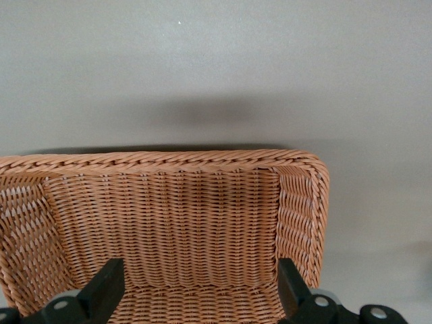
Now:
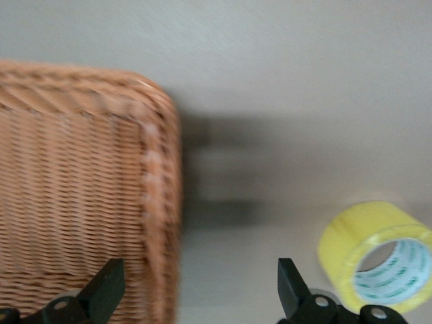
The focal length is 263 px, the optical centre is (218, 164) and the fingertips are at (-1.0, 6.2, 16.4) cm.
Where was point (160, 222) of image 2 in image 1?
[311, 247]
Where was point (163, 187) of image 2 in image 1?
[316, 223]
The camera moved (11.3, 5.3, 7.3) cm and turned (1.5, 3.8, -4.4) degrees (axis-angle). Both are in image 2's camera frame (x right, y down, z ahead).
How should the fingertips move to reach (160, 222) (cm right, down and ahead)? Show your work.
Match in image 1: (311, 247)
Lens distortion: small
Corrected for the turn = (311, 247) rotated by (-1.5, -3.8, 4.4) degrees = (286, 259)
Disparity in x = 286 - 160 = 126 px
Pixels from centre = 286 - 218 = 68 px
Depth = (focal length × move right - pixels from centre × move ahead) / disparity = (263 × 11.3 - 68 × 7.3) / 126 = (2971.9 - 496.4) / 126 = 2475.5 / 126 = 19.6 cm
Right of the camera = (x - centre x) × depth / focal length = (160 - 218) × 19.6 / 263 = -4.3 cm
Down from the camera = (y - centre y) × depth / focal length = (222 - 164) × 19.6 / 263 = 4.3 cm
From the fingertips = (right, down, depth) - fingertips = (-4.3, 4.3, 19.6) - (-1.0, 6.2, 16.4) = (-3.3, -1.9, 3.2) cm
If I closed now, would that point be between the fingertips? no
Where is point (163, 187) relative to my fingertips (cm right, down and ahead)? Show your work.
Match in image 1: (316, 223)
Lens distortion: small
Corrected for the turn = (316, 223) rotated by (-1.5, -3.8, 4.4) degrees = (292, 236)
Disparity in x = 292 - 163 = 129 px
Pixels from centre = 292 - 218 = 74 px
Depth = (focal length × move right - pixels from centre × move ahead) / disparity = (263 × 11.3 - 74 × 7.3) / 129 = (2971.9 - 540.2) / 129 = 2431.7 / 129 = 18.9 cm
Right of the camera = (x - centre x) × depth / focal length = (163 - 218) × 18.9 / 263 = -4.0 cm
Down from the camera = (y - centre y) × depth / focal length = (187 - 164) × 18.9 / 263 = 1.7 cm
From the fingertips = (right, down, depth) - fingertips = (-4.0, 1.7, 18.9) - (-1.0, 6.2, 16.4) = (-3.0, -4.5, 2.5) cm
If I closed now, would that point be between the fingertips? no
